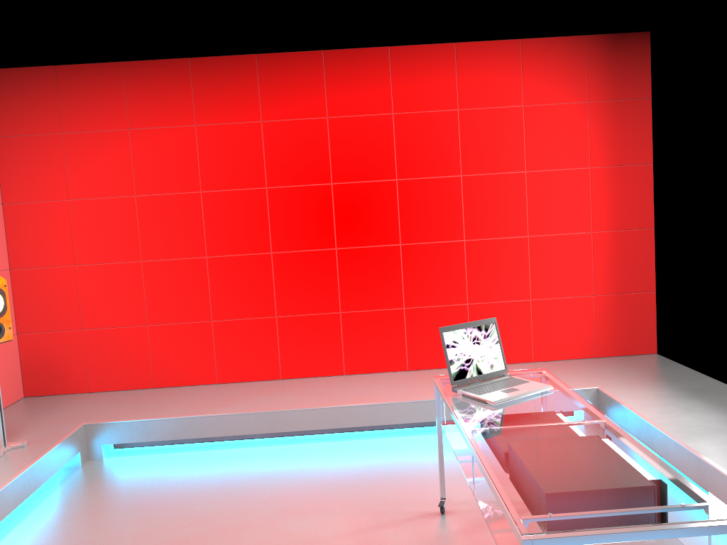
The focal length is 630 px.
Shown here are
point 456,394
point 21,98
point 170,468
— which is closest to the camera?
point 456,394

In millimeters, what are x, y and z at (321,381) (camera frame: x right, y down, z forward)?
(-323, 834, 4820)

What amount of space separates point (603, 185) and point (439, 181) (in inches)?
50.1

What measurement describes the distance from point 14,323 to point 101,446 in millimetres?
1397

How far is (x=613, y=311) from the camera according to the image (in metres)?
4.97

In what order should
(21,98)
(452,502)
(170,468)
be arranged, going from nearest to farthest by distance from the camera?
(452,502), (170,468), (21,98)

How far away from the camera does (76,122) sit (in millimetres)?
4727

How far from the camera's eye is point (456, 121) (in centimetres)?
481

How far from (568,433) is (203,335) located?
3.34m

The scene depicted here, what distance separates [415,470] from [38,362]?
10.2 ft

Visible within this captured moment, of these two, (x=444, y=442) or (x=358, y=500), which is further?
(x=444, y=442)

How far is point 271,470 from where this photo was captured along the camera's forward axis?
3795 millimetres

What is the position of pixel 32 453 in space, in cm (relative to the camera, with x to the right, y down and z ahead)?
(-190, 104, 361)

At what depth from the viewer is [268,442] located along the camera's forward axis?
168 inches

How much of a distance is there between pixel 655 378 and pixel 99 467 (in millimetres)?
3747

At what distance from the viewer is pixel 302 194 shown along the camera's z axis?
15.8 feet

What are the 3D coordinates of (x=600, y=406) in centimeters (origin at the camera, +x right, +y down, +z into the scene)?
(157, 89, 416)

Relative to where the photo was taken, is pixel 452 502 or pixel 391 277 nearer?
pixel 452 502

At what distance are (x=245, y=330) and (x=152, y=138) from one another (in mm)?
1614

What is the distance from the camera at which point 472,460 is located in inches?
91.3

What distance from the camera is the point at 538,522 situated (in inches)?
62.6

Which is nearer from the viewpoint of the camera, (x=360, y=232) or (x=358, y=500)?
(x=358, y=500)

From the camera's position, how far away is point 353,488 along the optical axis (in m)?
3.47
